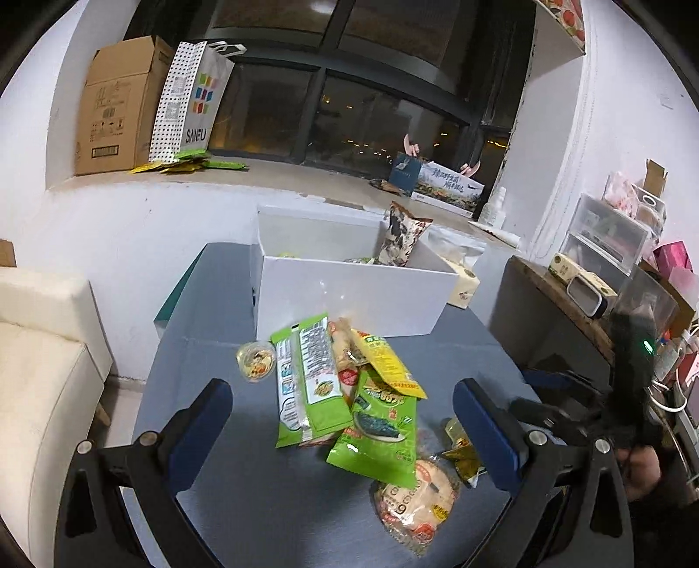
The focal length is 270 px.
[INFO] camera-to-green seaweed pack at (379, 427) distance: 0.23 meters
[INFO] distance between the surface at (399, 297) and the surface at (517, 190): 0.79 meters
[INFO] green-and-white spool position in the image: No green-and-white spool visible
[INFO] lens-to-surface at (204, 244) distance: 0.52 meters
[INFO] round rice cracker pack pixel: (415, 493)
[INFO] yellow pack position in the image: (385, 363)
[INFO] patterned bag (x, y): (402, 237)
